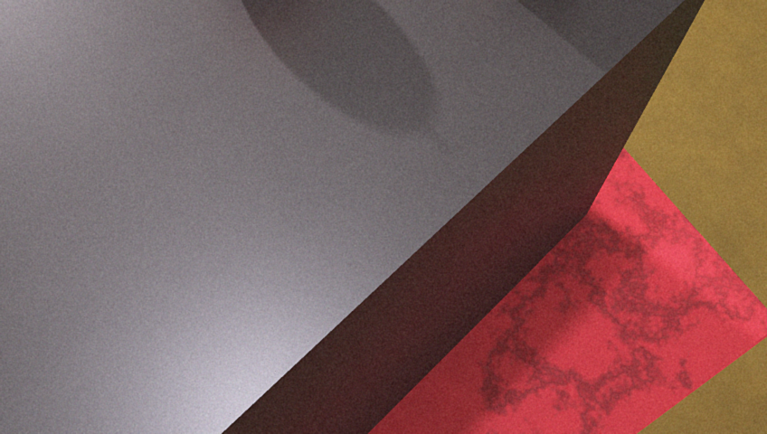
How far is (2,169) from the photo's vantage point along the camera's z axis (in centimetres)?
44.1

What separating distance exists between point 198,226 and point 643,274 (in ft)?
1.682

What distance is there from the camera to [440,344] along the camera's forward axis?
70.8 cm

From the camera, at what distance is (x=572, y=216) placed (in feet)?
2.527

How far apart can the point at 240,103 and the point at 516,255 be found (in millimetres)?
302

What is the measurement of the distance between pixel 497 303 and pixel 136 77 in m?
0.439

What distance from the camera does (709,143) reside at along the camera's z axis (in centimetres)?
162.1

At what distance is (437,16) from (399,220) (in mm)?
128

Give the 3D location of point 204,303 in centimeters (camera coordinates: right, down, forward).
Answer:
(-8.6, 4.2, 41.3)

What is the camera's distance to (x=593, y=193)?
77.0cm

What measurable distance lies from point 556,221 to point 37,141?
16.66 inches

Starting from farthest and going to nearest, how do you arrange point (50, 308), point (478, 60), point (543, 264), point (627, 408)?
point (543, 264) > point (627, 408) > point (478, 60) > point (50, 308)

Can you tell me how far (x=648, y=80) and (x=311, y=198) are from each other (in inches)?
10.78

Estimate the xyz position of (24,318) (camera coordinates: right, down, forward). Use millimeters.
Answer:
(-172, 49, 409)

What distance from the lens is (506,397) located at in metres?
0.761

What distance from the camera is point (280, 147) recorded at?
17.63 inches

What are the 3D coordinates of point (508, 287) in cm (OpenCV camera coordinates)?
(11.4, 6.4, 77.5)

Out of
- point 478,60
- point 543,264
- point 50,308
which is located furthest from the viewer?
point 543,264

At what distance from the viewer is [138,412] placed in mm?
391

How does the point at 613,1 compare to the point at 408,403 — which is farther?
the point at 408,403

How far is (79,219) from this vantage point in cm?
43.0

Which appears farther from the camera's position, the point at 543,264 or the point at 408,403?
the point at 543,264
